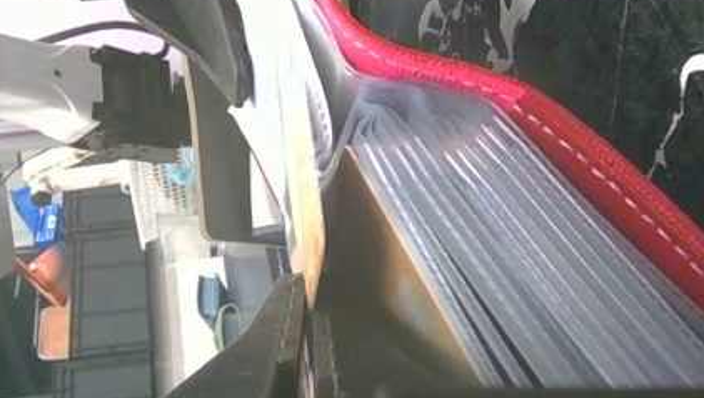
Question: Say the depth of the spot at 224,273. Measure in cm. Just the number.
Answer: 107.9

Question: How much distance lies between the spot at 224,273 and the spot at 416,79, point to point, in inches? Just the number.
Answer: 38.5

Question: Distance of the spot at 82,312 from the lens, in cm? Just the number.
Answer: 270.7

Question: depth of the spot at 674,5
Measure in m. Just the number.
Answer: 0.117

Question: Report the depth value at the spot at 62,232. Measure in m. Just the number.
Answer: 2.899

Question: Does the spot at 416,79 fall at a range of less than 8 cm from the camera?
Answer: No

